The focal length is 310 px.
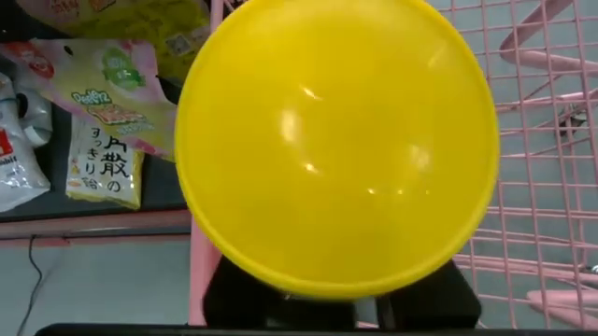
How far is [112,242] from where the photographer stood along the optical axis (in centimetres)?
100.6

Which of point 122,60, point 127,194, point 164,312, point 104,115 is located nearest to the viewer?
point 122,60

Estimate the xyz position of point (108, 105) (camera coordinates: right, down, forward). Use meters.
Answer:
(-0.173, -0.059, 0.276)

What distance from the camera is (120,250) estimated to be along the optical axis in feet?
3.280

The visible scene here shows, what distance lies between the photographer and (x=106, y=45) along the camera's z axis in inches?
9.09

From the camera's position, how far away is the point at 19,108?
0.476 metres

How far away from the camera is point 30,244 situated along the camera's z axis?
3.403 feet

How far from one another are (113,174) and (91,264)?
808 mm

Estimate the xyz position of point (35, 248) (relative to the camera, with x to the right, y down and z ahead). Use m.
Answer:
(-0.949, 0.285, 1.090)

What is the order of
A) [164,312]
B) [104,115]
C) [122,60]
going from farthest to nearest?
[164,312] → [104,115] → [122,60]

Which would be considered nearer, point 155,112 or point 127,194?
point 155,112

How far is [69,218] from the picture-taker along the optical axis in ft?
1.554

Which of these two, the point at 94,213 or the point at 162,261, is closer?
the point at 94,213

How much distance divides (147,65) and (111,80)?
0.148ft

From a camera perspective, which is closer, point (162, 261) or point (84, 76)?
point (84, 76)

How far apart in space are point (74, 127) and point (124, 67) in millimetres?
292

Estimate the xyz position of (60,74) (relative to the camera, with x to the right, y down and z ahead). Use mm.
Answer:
(-215, -86, 272)

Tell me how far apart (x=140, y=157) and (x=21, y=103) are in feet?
0.780

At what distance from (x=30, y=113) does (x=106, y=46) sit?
0.377m

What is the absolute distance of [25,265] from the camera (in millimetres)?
1102

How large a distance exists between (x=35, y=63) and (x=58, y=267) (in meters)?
1.089

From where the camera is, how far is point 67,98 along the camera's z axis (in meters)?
0.292

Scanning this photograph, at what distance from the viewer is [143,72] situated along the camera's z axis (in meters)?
0.231
